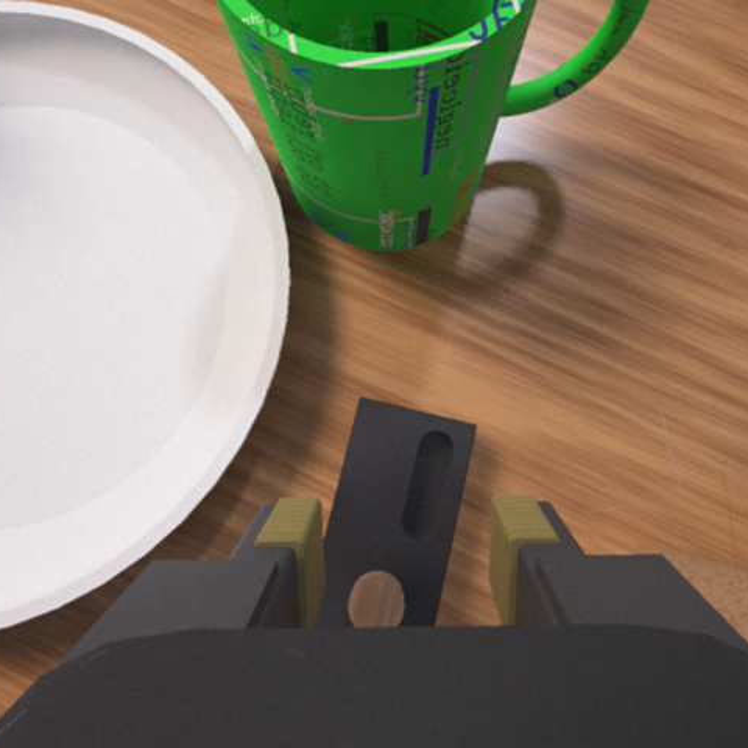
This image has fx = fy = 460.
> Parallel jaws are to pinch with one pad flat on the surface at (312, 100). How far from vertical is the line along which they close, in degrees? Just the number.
90
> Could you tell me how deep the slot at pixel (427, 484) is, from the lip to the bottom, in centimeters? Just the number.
0.8
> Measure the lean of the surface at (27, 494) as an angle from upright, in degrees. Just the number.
90
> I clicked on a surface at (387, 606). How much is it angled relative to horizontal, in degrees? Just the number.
0
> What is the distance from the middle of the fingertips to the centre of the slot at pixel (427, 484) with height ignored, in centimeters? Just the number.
1.4
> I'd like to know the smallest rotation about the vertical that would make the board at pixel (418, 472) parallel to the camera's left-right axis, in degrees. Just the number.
76
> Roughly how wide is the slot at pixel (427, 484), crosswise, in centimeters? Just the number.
1.2
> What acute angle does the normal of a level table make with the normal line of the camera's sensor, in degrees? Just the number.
9
